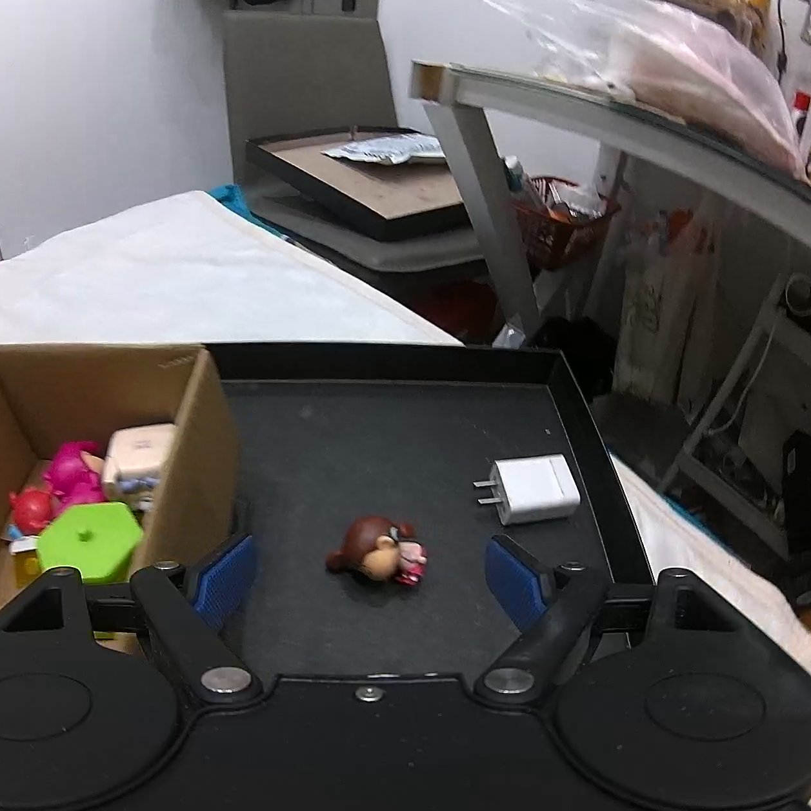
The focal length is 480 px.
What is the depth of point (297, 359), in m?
0.336
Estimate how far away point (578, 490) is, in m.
0.264
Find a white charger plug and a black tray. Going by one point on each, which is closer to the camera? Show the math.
White charger plug: pixel (533, 489), depth ≈ 26.5 cm
Black tray: pixel (388, 420), depth ≈ 32.5 cm
Depths: 26.5 < 32.5
Closer: white charger plug
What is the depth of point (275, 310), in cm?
42.4
